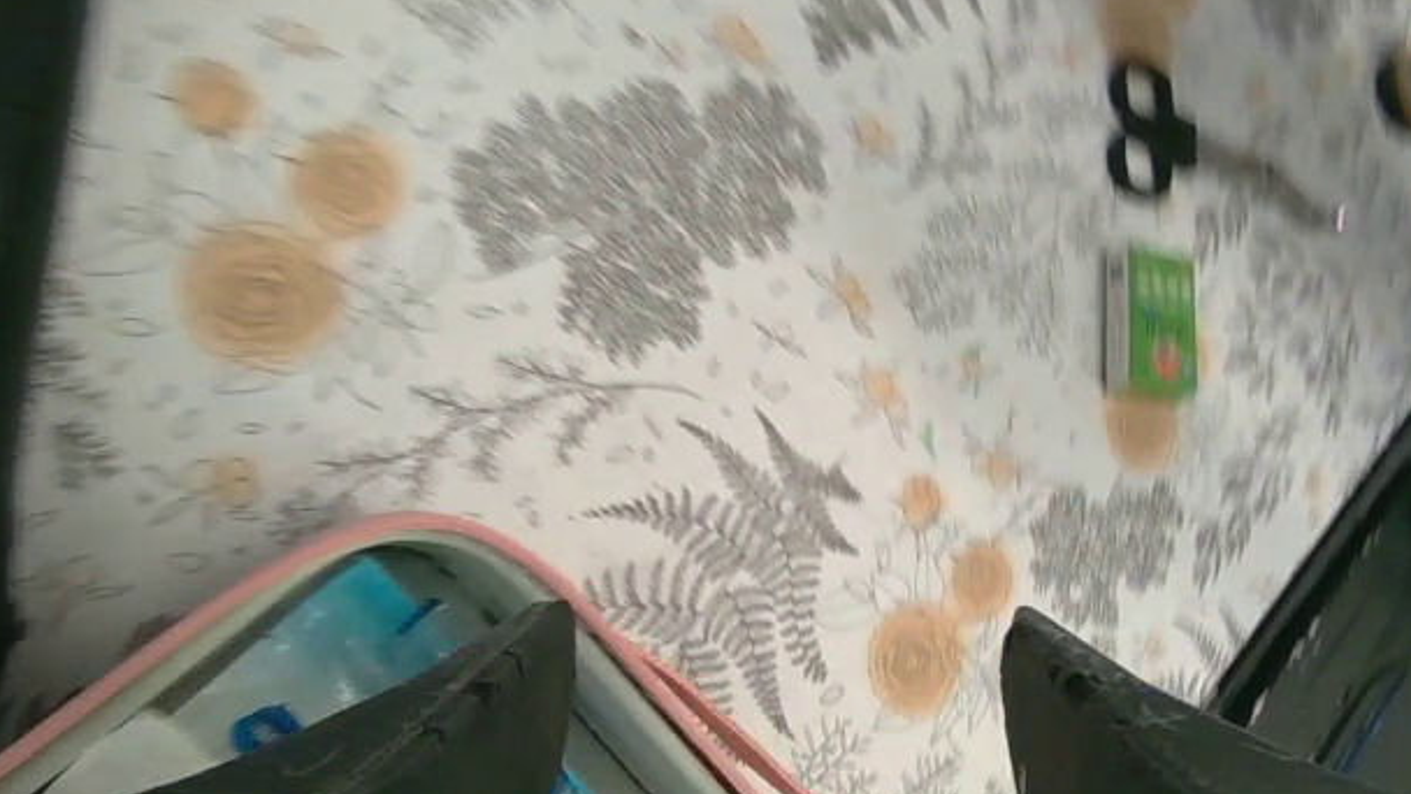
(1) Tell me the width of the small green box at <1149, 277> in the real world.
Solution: 0.039 meters
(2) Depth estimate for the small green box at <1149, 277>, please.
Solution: 0.404 meters
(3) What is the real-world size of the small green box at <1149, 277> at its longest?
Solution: 0.061 meters
